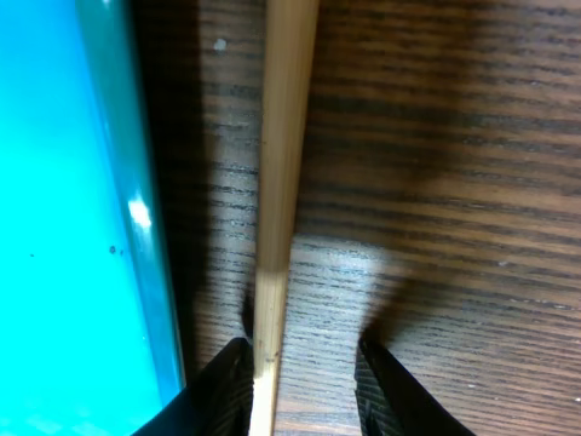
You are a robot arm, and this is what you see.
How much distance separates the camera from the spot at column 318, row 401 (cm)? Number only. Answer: 11.2
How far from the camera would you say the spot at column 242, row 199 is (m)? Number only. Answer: 0.076
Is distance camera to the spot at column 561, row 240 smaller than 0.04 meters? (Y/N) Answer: N
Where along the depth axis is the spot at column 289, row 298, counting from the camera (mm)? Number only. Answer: 90
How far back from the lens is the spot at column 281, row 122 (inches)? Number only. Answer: 2.5
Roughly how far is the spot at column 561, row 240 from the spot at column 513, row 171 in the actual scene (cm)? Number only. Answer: 1.8
